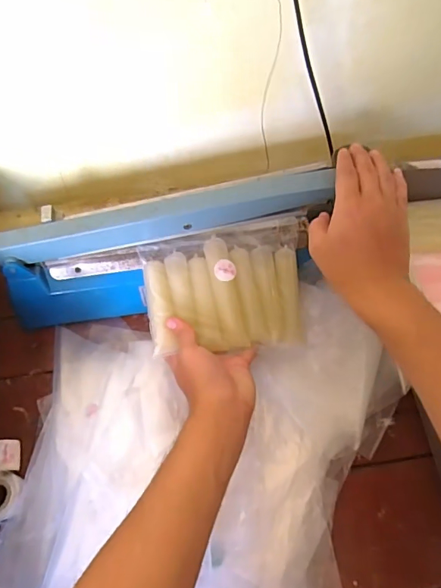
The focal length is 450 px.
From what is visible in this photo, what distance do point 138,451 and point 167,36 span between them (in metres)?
0.984

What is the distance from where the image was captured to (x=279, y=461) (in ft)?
1.540

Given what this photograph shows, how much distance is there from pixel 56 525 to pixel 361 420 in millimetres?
328

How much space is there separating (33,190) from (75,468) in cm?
34.9

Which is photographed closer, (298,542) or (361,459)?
(298,542)

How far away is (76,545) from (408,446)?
0.350 m

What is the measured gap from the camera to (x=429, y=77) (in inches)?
21.40

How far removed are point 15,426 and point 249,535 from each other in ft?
0.907

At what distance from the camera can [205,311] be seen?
49.8 centimetres

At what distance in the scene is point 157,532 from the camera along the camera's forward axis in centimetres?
33.3

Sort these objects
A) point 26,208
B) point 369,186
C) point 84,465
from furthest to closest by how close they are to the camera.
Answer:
point 26,208 > point 84,465 > point 369,186

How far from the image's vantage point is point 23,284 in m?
0.505

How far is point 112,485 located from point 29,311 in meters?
0.221

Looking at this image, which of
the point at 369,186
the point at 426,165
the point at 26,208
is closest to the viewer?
the point at 369,186

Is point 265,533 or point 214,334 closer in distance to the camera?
point 265,533

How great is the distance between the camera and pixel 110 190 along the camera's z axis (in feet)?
1.964

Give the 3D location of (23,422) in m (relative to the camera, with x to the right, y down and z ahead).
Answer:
(-0.219, 0.143, 0.503)

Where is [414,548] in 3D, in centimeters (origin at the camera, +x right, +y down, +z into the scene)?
(19.0, 24.9, 44.0)

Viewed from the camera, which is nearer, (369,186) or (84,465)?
(369,186)

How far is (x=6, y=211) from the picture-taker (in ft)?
1.938

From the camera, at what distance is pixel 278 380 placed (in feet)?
1.690

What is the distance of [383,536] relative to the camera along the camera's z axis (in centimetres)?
44.5

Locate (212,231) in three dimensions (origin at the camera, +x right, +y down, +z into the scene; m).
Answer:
(-0.009, -0.071, 0.512)
